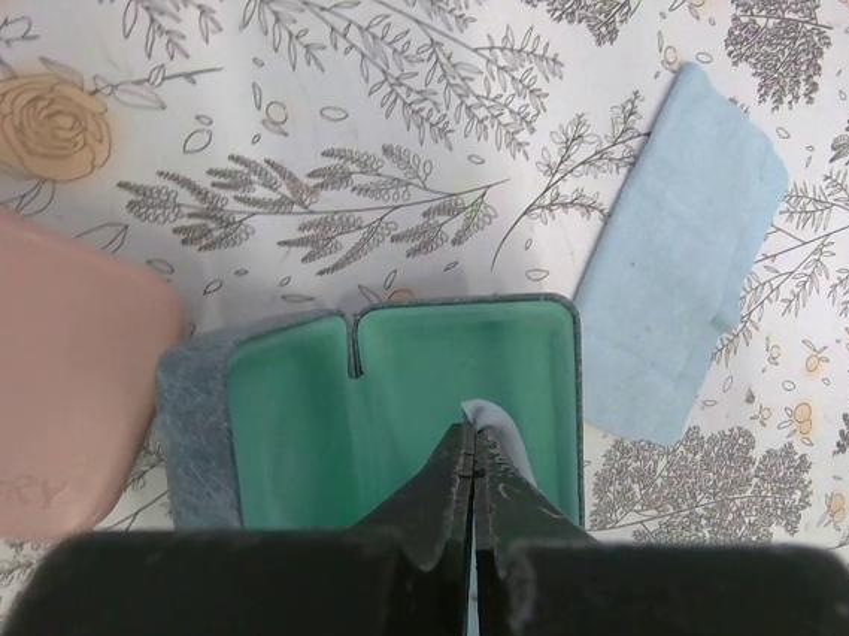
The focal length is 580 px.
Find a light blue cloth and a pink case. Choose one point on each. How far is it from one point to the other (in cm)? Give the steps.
Light blue cloth: pixel (697, 202), depth ≈ 23.2 cm
Pink case: pixel (91, 320), depth ≈ 13.2 cm
Difference in the image plane ≈ 18.5 cm
Depth difference = 23.2 - 13.2 = 10.0 cm
Total distance = √(difference in the image plane² + depth difference²) = √(18.5² + 10.0²) = 21.0 cm
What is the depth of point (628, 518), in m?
0.242
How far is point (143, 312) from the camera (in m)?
0.137
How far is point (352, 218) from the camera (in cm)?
18.1
